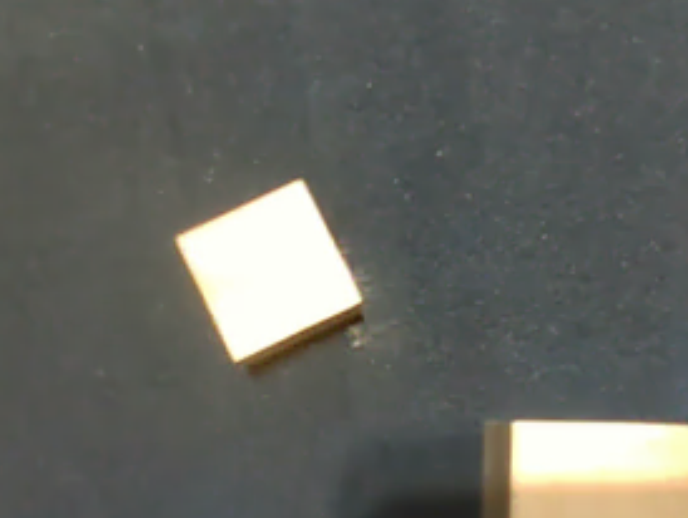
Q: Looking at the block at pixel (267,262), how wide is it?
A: 3.0 cm
